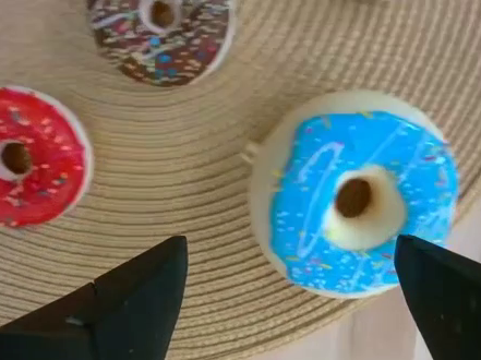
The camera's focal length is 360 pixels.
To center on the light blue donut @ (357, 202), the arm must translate right.
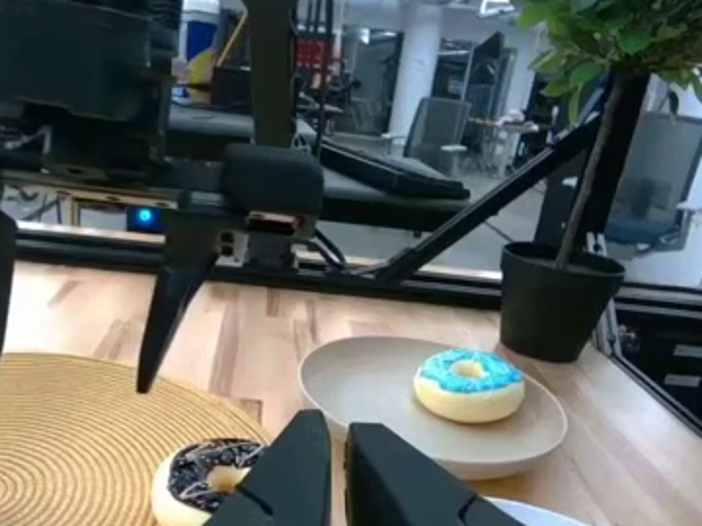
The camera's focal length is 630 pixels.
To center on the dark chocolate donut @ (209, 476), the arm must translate left.
